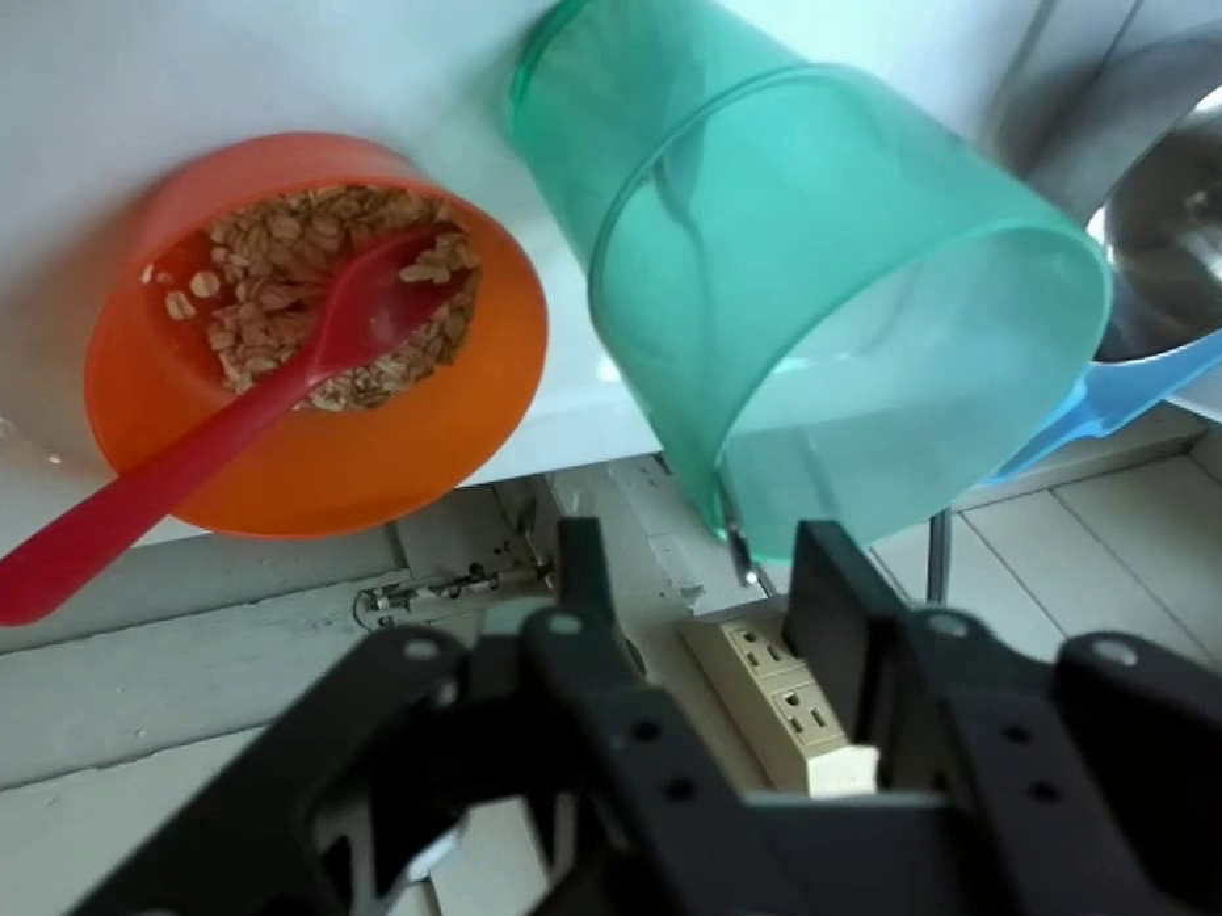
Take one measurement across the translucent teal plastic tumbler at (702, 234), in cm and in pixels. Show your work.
Physical size ≈ 15.2 cm
Endpoints: (512, 94), (1007, 458)
Apparent size = √((1007 − 512)² + (458 − 94)²) = 614 px
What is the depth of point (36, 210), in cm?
23.8
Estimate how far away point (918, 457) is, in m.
0.215
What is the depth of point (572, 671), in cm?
11.4
